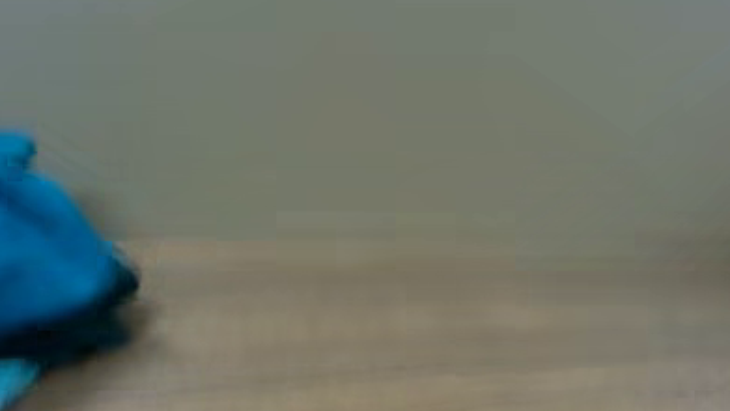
**The point at (131,187) to the point at (613,21), how far? [centimetres] Leave out the unit.**
49.4

**Which object has the greater depth, the point at (366,159) or the point at (602,329)?**
point at (366,159)

**Tell me the distance between the point at (585,185) and the point at (366,159). [centimetres] Leave out the unit.**
25.1

**Estimate the camera's range to the point at (131,187). [centimetres] Leave out the unit.**
58.7

**What depth does the camera see the point at (613,21) at? [centimetres] Leave out the unit.**
59.8

**What's the depth of the point at (585,185) in this frame? [centimetres] Leave out the unit.**
66.7

